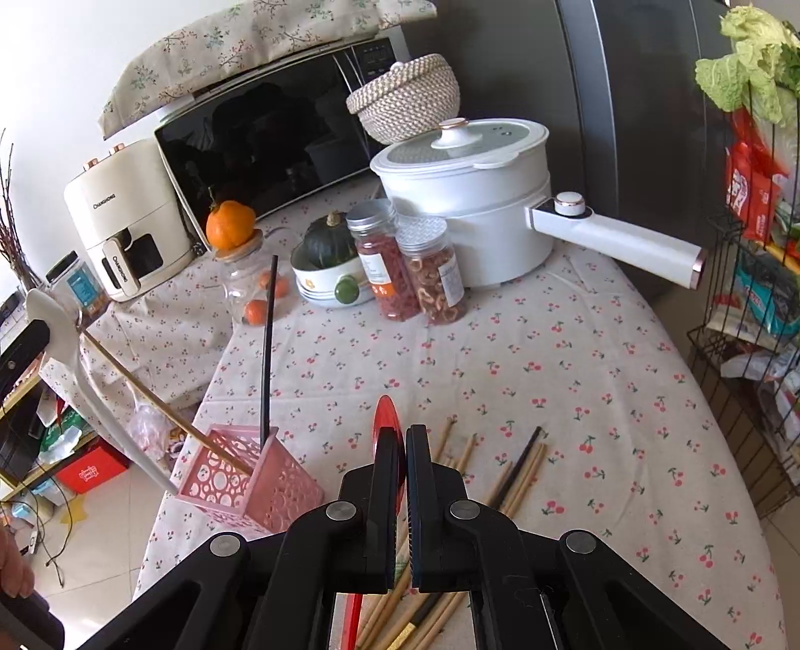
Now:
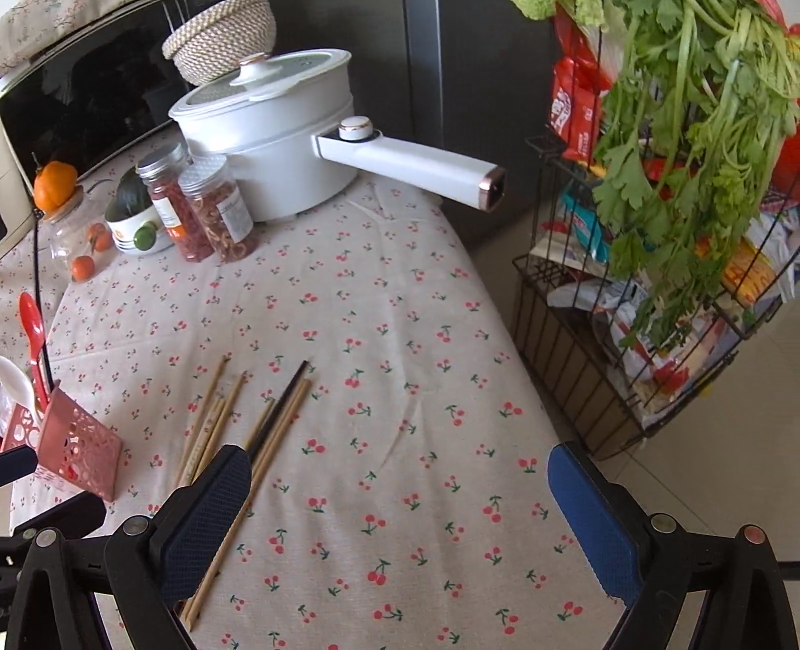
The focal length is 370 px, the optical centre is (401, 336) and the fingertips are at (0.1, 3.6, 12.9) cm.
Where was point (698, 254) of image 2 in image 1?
out of view
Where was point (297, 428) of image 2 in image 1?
[536, 490]
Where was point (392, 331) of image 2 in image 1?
[616, 400]
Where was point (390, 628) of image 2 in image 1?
out of view
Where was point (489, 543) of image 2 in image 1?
[703, 586]
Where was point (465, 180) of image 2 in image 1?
[679, 261]
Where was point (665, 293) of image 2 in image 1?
out of view
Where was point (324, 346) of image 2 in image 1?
[555, 413]
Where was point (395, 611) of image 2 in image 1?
out of view
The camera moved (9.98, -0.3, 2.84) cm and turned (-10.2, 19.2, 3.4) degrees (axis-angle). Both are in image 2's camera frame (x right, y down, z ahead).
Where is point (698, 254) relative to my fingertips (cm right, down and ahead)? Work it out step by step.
In image 1: out of view, so can't triangulate
Depth by eye: about 17.6 cm
Right of the camera: about 19.1 cm
Down from the camera: about -5.2 cm
Offset = (right, down, depth) - fingertips = (19.1, -5.2, 17.6) - (0.1, 3.6, 12.9) = (19.0, -8.8, 4.7) cm
Would closing now pinch that exact spot? no
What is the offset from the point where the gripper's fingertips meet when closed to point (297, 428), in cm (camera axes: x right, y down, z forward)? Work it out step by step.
In image 1: (536, 490)
Lens distortion: too large to triangulate
Depth by eye: about 27.7 cm
Right of the camera: about -8.2 cm
Down from the camera: about 7.2 cm
Offset = (right, down, depth) - fingertips = (-8.2, 7.2, 27.7) - (0.1, 3.6, 12.9) = (-8.3, 3.6, 14.8) cm
Would closing now pinch that exact spot? no
